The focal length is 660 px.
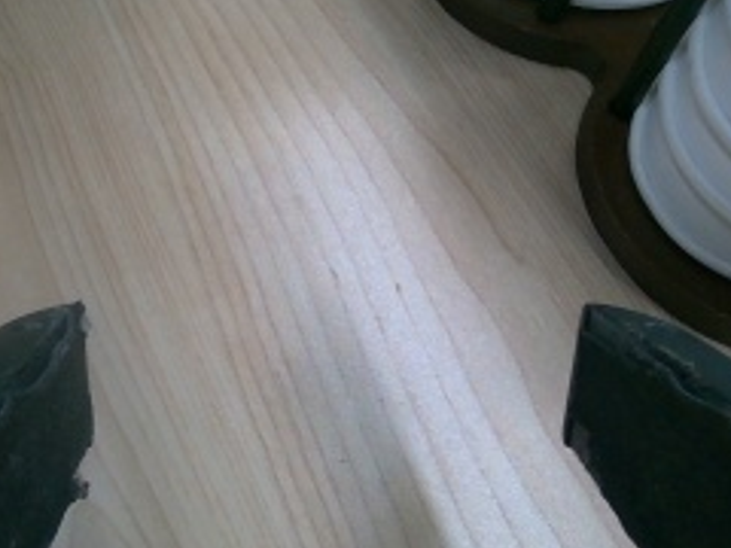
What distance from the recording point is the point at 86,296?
6.73 inches

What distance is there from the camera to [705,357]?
0.269 ft

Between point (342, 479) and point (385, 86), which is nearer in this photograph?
point (342, 479)

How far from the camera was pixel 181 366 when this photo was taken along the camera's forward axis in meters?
0.17

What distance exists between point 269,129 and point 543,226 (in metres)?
0.08

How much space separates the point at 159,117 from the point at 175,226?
0.127ft

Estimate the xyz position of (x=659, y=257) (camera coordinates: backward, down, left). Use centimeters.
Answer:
(-17.7, -0.4, -7.3)

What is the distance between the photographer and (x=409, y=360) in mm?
171

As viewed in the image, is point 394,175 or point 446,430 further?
point 394,175

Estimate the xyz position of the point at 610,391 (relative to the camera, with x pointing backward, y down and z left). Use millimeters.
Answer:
(-91, 15, -32)

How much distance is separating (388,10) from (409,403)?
12.9cm

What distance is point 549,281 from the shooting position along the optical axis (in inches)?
7.22

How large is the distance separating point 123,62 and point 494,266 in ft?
0.43

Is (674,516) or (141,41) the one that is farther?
(141,41)

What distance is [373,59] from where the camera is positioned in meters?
0.21

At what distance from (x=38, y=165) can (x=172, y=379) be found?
80 millimetres

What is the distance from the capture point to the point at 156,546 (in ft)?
0.48

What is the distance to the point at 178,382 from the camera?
16.3cm

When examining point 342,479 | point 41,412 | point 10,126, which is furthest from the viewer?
point 10,126

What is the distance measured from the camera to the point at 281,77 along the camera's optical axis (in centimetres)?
20.7

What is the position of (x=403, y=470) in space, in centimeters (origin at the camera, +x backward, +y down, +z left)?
(-15.9, 4.7, -0.9)

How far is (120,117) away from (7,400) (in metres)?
0.15

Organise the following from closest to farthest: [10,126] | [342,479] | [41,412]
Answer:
[41,412]
[342,479]
[10,126]
